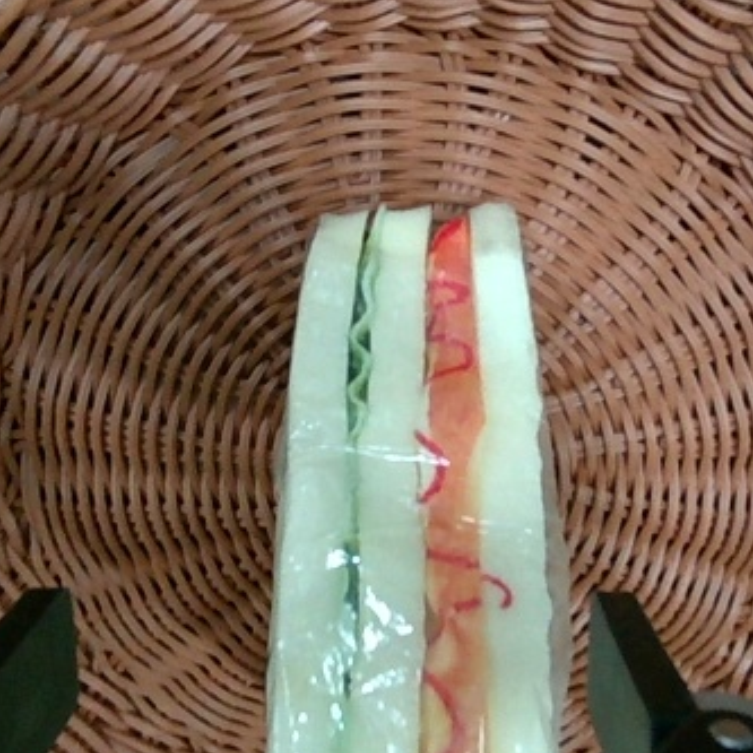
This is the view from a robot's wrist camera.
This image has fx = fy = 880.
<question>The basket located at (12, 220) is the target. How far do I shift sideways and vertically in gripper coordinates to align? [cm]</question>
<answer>left by 8.3 cm; up by 6.8 cm</answer>
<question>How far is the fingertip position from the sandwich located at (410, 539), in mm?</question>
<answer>18 mm</answer>
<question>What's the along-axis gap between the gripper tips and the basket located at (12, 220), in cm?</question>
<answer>6.3 cm</answer>
